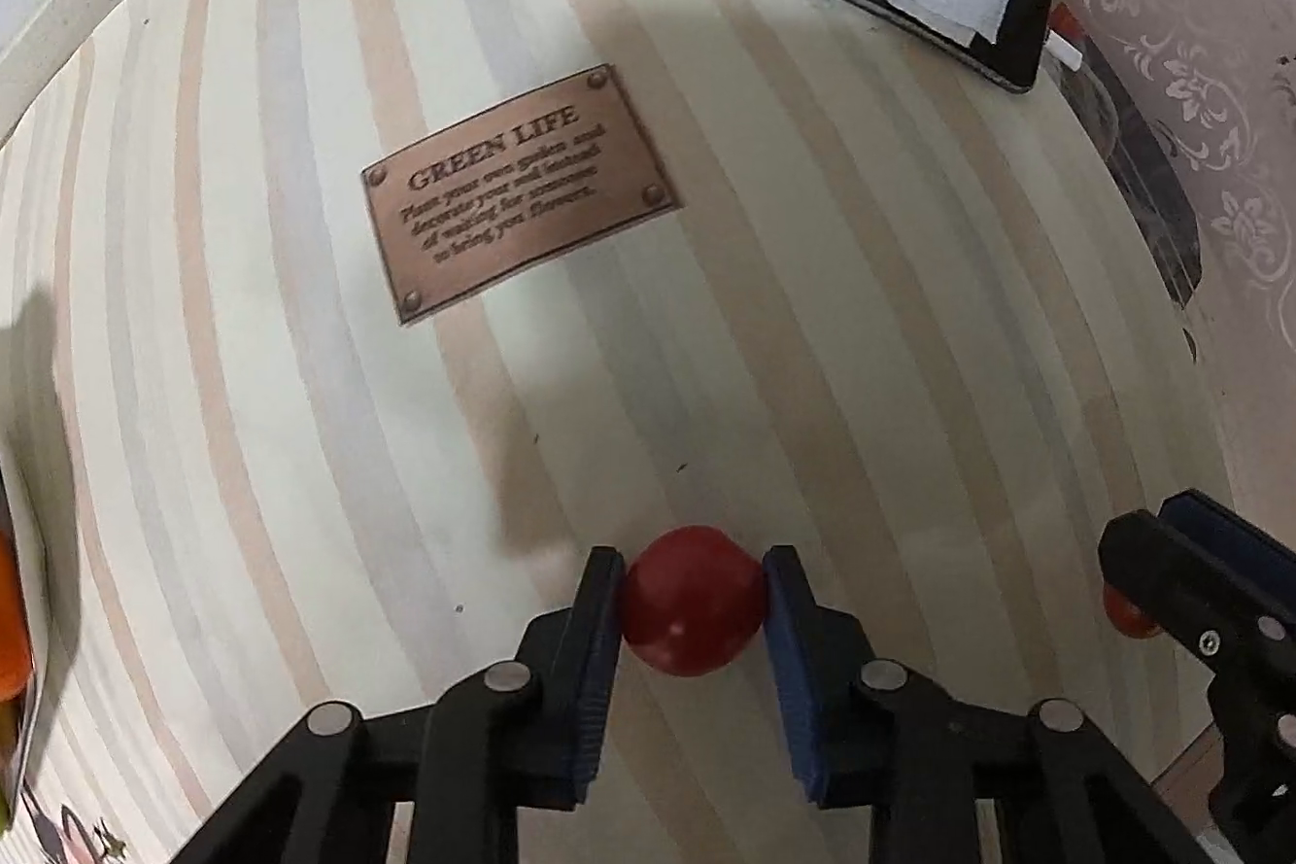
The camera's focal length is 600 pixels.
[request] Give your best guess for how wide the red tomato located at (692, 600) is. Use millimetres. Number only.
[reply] 30
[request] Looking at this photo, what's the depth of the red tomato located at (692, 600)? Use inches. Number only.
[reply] 4.2
